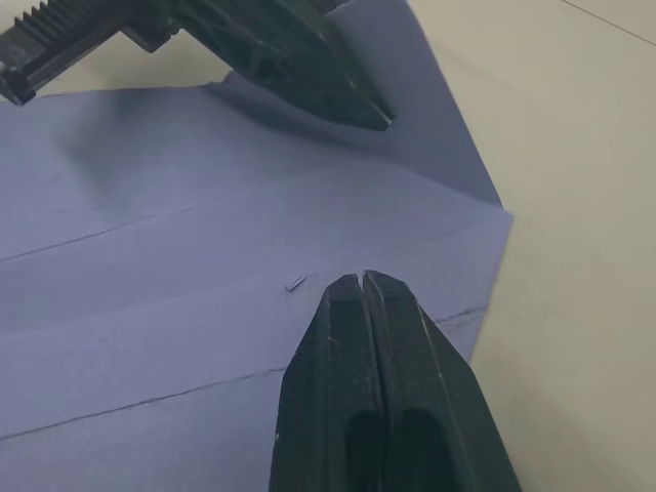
How far apart are pixel (315, 190) and the flat sheet located at (154, 308) in real space, point to point? Roughly is fine. Answer: 6 cm
Estimate depth: the flat sheet located at (154, 308). Roughly is fine. Answer: 10 cm
Pixel (233, 28) — depth? Roughly is fine. Answer: 10 cm
Report the depth value at pixel (68, 236). Roughly is fine. Answer: 12 cm
Along the viewing direction, how far away is pixel (17, 57)? Roughly is fine. Answer: 10 cm
